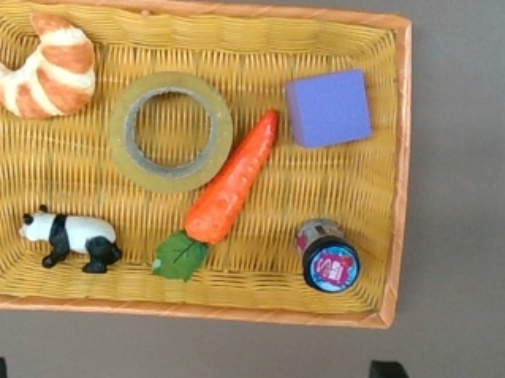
Input: Suppose another picture is butted against this photo's left edge. Is the tape nearer that shared border than the opposite edge?
A) no
B) yes
Output: B)
Input: Which one is the better candidate to be covered up by placing the other over it, the tape or the basket at [19, 166]?
A) the basket
B) the tape
Output: B)
Input: If the basket at [19, 166] rested centered on top of the tape, would it hide the tape from a camera looking straight down?
A) yes
B) no
Output: A)
Input: If you stood opposite the camera facing the lens, which side is the tape on, right or left?
A) left
B) right
Output: B)
